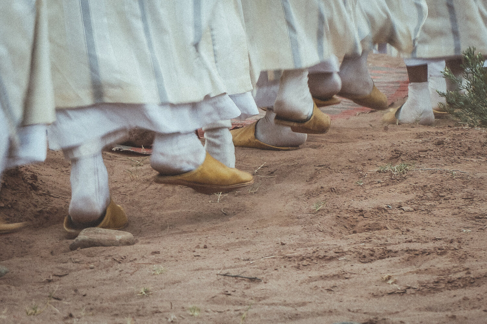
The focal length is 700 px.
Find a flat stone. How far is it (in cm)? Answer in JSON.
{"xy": [102, 238], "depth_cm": 178.1}
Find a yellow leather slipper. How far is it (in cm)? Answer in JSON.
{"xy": [210, 177], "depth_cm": 193.0}
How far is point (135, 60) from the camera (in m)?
1.753
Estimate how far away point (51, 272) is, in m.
1.639
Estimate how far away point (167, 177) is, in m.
1.900
